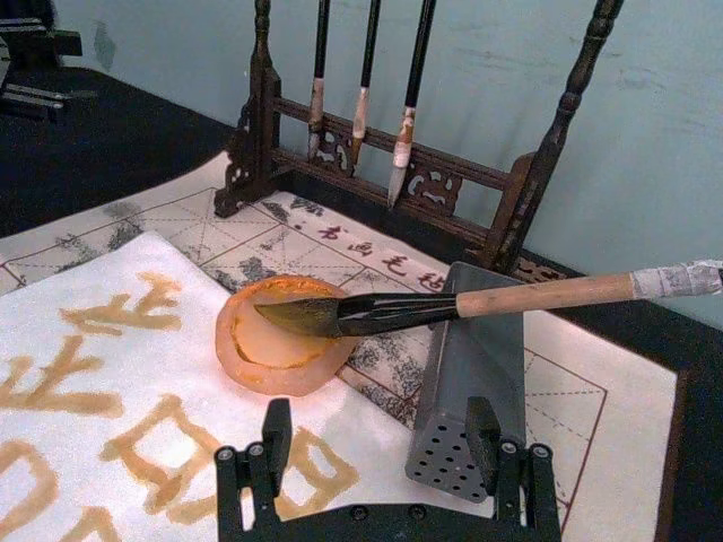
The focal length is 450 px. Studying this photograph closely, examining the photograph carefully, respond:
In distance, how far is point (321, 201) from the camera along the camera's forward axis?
46.9 centimetres

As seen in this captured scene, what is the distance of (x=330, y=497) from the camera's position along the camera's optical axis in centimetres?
22.4

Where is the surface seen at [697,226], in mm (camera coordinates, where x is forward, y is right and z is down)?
(357, 275, -37)

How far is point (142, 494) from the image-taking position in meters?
0.216

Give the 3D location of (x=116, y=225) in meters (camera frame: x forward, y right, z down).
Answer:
(0.397, -0.217, -0.042)

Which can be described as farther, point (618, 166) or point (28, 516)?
point (618, 166)

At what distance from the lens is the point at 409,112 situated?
317mm

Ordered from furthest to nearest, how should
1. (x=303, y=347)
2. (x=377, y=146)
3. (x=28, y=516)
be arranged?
(x=377, y=146) > (x=303, y=347) > (x=28, y=516)

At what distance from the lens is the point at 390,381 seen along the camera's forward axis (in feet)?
0.943

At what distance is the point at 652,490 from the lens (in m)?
0.244

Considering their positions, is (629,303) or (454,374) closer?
(454,374)

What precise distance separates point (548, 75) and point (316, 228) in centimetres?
24.3

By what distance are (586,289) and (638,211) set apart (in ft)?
0.746

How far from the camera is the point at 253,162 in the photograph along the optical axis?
0.426m

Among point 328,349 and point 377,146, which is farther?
point 377,146

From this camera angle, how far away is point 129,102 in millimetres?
669

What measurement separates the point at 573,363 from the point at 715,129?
0.202 metres

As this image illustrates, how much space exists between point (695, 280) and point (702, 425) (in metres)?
0.163

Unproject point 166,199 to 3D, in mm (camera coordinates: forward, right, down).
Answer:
(443, -192, -72)

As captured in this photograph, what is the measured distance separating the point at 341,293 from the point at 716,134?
0.985 ft

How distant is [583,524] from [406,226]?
28.8cm

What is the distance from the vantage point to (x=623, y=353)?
0.331m

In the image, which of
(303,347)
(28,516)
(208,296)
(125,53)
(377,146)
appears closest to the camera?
(28,516)
